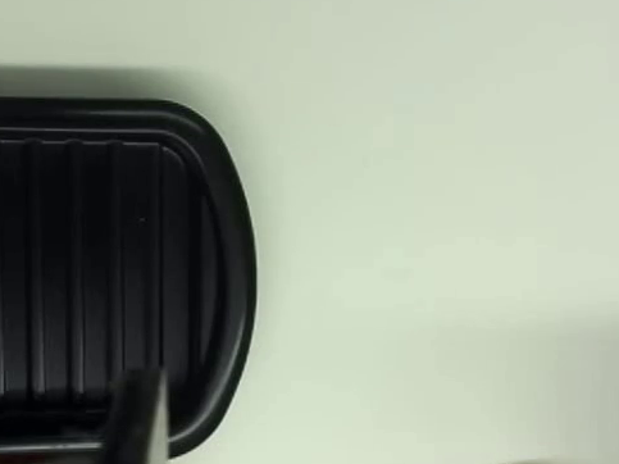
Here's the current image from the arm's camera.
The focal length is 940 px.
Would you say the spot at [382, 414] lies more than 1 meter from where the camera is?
no
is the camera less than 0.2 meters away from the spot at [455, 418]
no
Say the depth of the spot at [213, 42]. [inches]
roughly 16.5 inches
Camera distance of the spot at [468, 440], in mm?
roughly 460 millimeters
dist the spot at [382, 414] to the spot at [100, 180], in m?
roughly 0.172 meters
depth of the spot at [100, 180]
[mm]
roughly 404 millimeters
